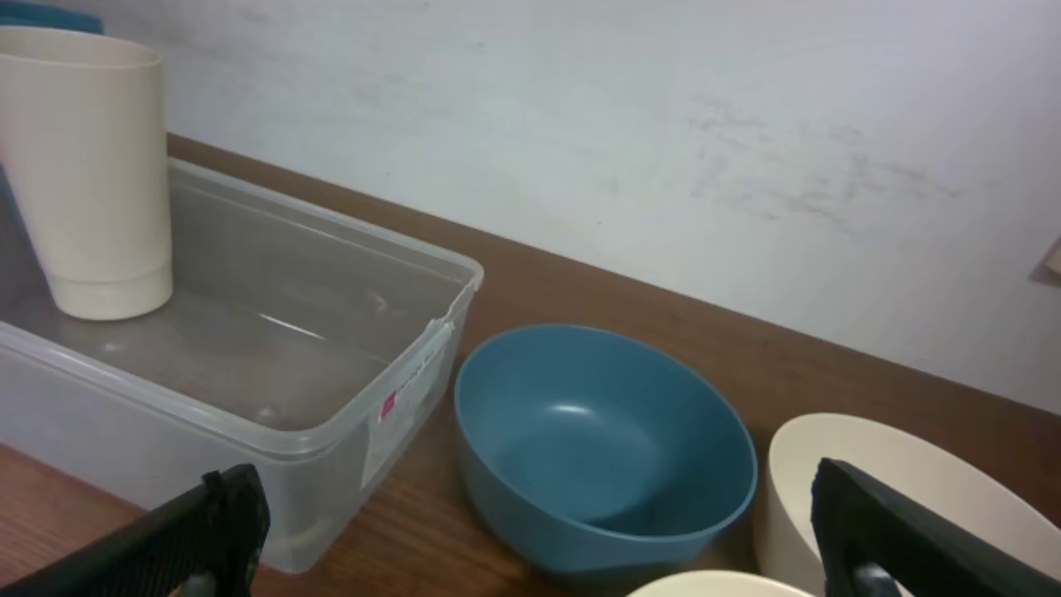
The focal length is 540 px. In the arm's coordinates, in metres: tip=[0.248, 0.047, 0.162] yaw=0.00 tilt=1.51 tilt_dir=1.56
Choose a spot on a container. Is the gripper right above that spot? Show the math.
Container: pixel (282, 373)
Going straight down, the gripper lands: below the picture
Error right in the picture ≈ -0.132 m
Error up in the picture ≈ 0.226 m
Picture right, in the arm's axes = (cos(yaw), sin(yaw)) = (cos(0.00), sin(0.00)) = (1.000, 0.000)
Picture up, in the arm's axes = (-sin(yaw), cos(yaw)) = (0.000, 1.000)
Move = error right · picture right + error up · picture up = -0.132 · (1.000, 0.000) + 0.226 · (0.000, 1.000) = (-0.132, 0.226) m
Target = tip + move = (0.248, 0.047) + (-0.132, 0.226) = (0.116, 0.273) m
Distance to move = √((-0.132)² + 0.226²) = 0.262 m
Lined up (within 0.02 m)? 0.262 ≥ 0.02, so no
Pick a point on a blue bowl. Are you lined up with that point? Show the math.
Blue bowl: pixel (609, 470)
Going straight down, the gripper lands: below the picture
Error right in the picture ≈ 0.091 m
Error up in the picture ≈ 0.187 m
Picture right, in the arm's axes = (cos(yaw), sin(yaw)) = (cos(0.00), sin(0.00)) = (1.000, 0.000)
Picture up, in the arm's axes = (-sin(yaw), cos(yaw)) = (0.000, 1.000)
Move = error right · picture right + error up · picture up = 0.091 · (1.000, 0.000) + 0.187 · (0.000, 1.000) = (0.091, 0.187) m
Target = tip + move = (0.248, 0.047) + (0.091, 0.187) = (0.339, 0.234) m
Distance to move = √(0.091² + 0.187²) = 0.208 m
Lined up (within 0.02 m)? 0.208 ≥ 0.02, so no
